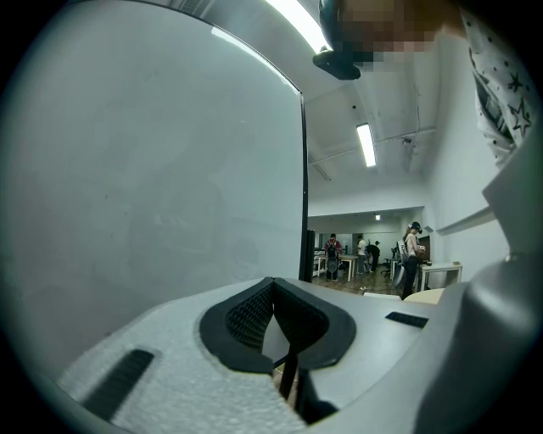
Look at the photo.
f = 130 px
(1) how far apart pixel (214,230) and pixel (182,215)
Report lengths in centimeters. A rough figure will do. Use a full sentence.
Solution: The 3D distance between pixel (214,230) and pixel (182,215) comes to 4 cm.
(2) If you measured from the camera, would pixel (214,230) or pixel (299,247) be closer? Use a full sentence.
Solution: The nearer to the camera, of pixel (214,230) and pixel (299,247), is pixel (214,230).
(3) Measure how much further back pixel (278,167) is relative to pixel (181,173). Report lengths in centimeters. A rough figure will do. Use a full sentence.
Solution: The depth offset of pixel (278,167) relative to pixel (181,173) is 12 cm.
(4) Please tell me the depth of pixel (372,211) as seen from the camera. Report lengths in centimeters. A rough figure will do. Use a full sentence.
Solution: The estimated depth of pixel (372,211) from the camera is 313 cm.
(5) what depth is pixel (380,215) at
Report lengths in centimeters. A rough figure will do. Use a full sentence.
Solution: The distance between the lens and pixel (380,215) is 398 cm.
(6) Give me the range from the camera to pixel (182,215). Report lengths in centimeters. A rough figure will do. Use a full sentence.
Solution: The camera's distance to pixel (182,215) comes out to 14 cm.
